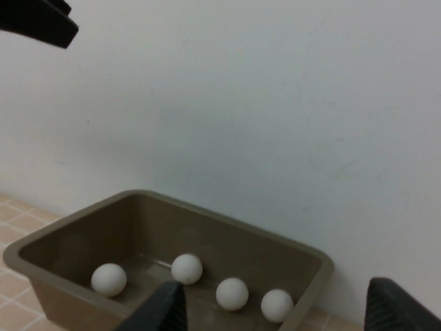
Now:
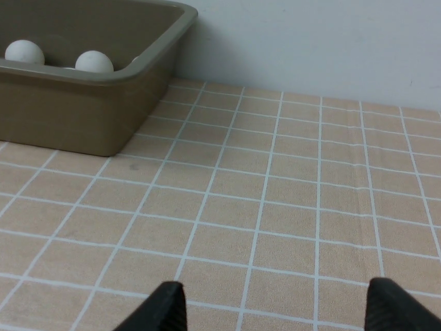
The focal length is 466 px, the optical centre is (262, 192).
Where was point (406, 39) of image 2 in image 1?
out of view
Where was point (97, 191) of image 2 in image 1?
out of view
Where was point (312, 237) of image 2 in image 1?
out of view
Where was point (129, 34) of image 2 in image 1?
[269, 266]
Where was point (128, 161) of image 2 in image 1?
out of view
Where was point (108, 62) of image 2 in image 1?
[245, 290]
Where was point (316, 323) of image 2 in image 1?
out of view
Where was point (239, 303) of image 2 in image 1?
out of view
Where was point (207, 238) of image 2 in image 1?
out of view
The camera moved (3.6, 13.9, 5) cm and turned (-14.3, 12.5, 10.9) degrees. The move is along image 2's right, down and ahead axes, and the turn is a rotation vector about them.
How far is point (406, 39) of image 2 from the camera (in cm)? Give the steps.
Match in image 1: out of view, so can't triangulate
Estimated depth ~ 54.2 cm
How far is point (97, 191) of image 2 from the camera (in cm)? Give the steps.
Match in image 1: out of view, so can't triangulate
Estimated depth ~ 39.4 cm
